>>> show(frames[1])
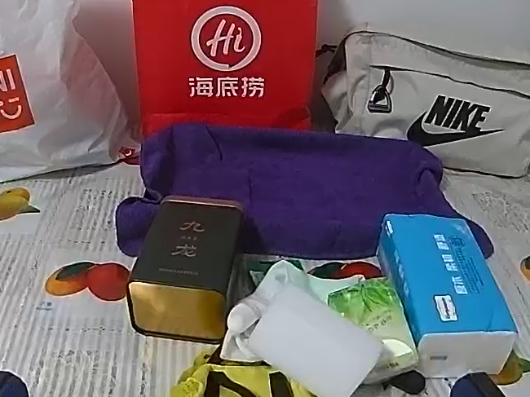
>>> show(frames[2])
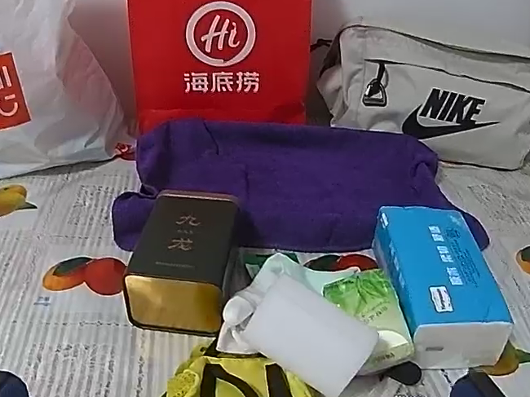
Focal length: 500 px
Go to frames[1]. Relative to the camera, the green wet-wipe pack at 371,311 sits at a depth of 36.8 centimetres.
